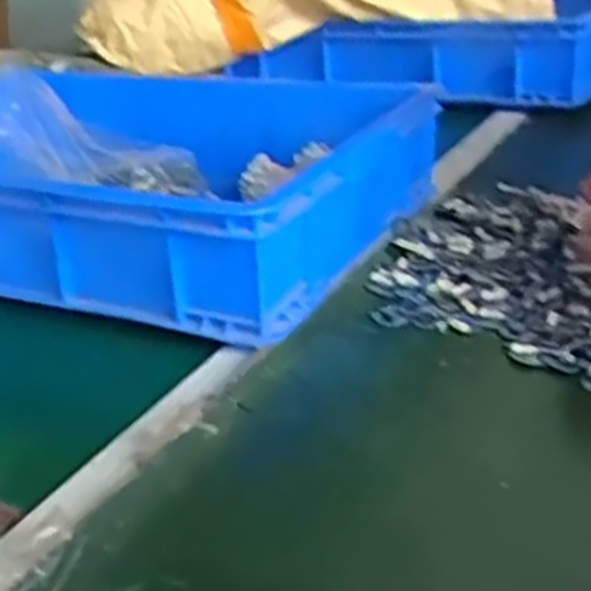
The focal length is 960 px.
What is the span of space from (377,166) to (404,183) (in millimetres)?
46

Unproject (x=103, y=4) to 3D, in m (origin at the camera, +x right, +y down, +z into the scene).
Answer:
(-0.271, -0.411, 1.320)

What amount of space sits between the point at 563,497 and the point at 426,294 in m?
0.270

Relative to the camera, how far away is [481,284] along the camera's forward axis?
0.840 meters

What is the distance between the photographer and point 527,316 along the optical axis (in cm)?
79.5

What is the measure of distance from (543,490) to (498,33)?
0.881 metres

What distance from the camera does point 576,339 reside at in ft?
2.464

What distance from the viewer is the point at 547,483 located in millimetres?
603

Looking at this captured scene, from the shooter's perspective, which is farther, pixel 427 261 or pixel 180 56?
pixel 180 56

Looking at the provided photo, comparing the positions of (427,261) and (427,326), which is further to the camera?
(427,261)

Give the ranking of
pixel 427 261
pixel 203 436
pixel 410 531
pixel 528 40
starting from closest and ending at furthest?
1. pixel 410 531
2. pixel 203 436
3. pixel 427 261
4. pixel 528 40

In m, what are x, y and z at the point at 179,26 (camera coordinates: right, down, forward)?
(-0.167, -0.388, 1.356)

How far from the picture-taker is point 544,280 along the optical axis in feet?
2.759

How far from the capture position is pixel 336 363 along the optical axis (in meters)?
0.736

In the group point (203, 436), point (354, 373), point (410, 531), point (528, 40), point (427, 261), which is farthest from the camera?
point (528, 40)

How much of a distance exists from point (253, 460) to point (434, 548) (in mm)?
125

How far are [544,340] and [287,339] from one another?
19.6 centimetres

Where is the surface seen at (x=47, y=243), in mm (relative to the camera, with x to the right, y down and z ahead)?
(-210, -44, 795)

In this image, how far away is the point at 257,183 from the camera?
103.3 centimetres

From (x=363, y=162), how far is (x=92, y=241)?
295 millimetres

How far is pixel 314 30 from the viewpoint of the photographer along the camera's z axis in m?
1.437

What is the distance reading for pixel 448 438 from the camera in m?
0.647

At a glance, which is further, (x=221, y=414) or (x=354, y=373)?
(x=354, y=373)
